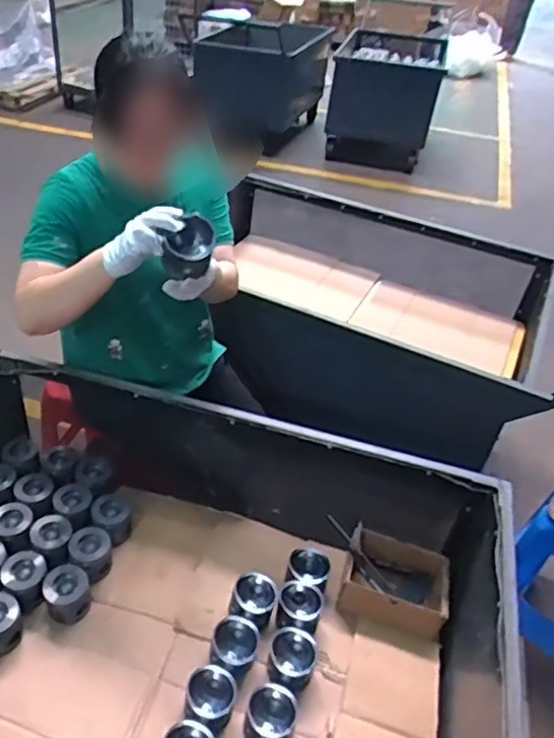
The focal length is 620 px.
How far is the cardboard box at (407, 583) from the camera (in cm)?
128.0
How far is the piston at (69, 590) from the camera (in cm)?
124.9
